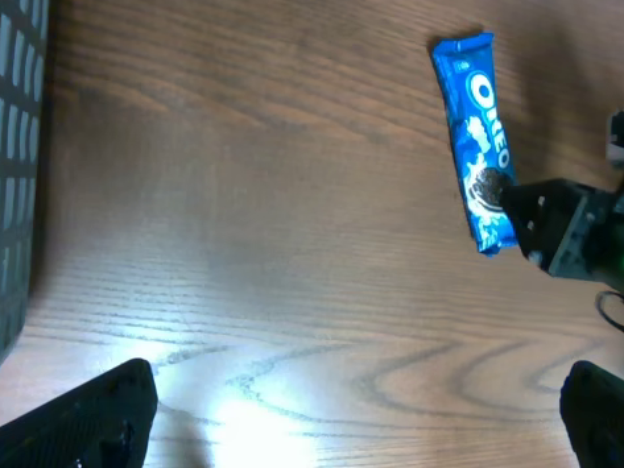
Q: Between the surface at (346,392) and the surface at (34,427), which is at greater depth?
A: surface at (346,392)
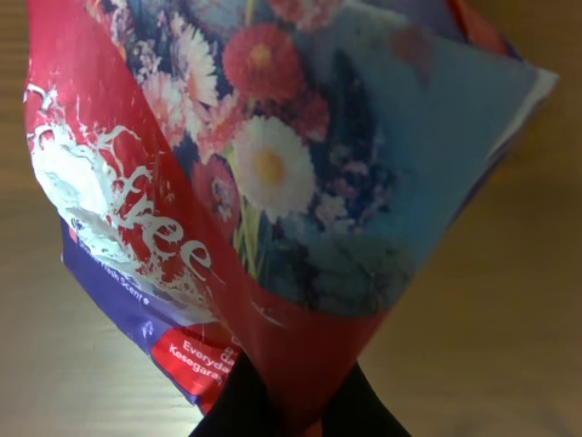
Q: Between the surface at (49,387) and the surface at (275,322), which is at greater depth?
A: surface at (49,387)
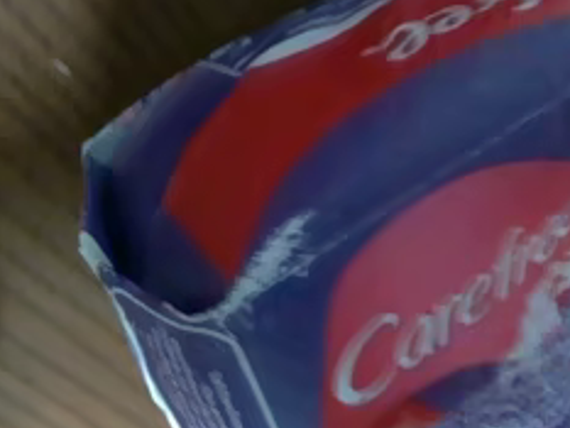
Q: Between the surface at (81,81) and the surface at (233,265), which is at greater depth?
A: surface at (81,81)
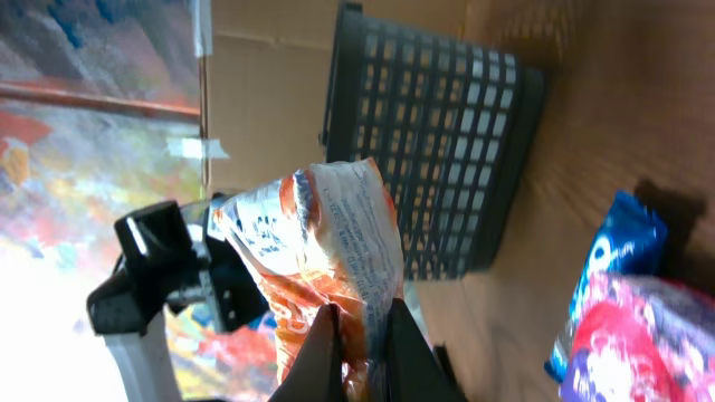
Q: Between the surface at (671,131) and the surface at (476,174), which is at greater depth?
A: surface at (476,174)
